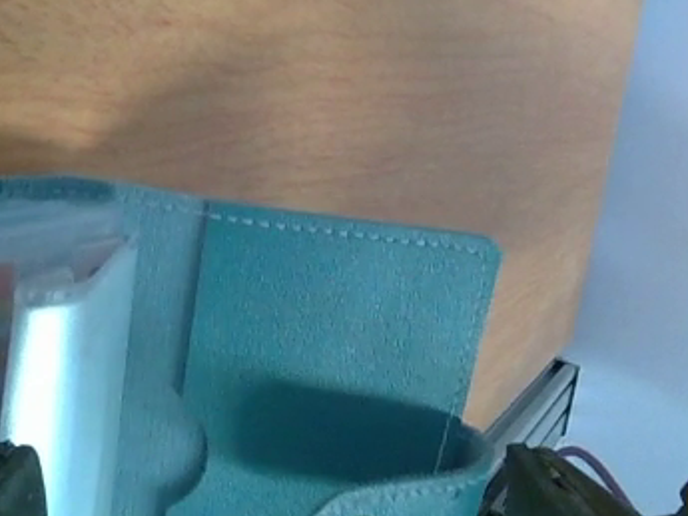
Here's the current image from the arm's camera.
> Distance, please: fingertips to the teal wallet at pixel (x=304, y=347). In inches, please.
2.2
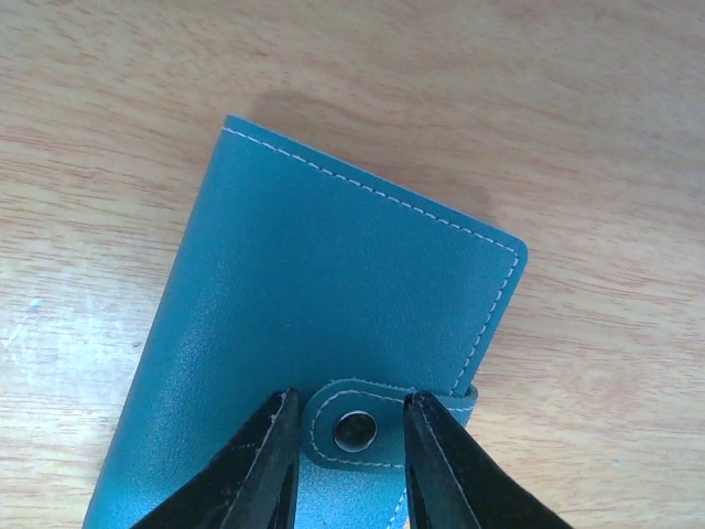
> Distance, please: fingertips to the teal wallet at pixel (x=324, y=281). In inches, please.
1.2
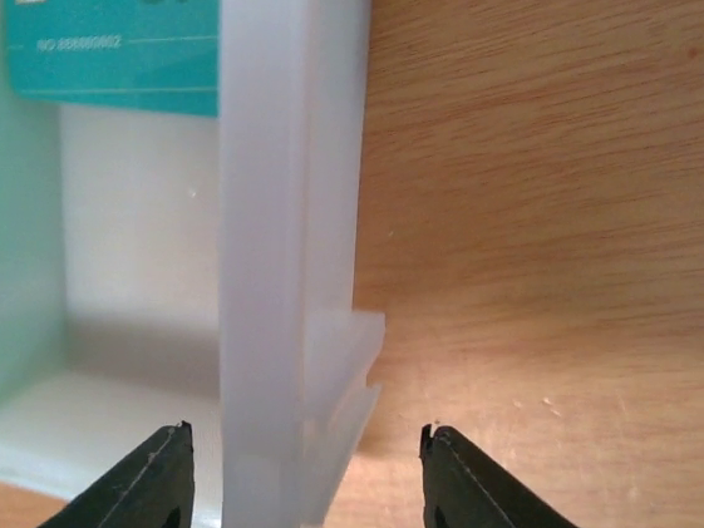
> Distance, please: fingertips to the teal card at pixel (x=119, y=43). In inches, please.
4.3
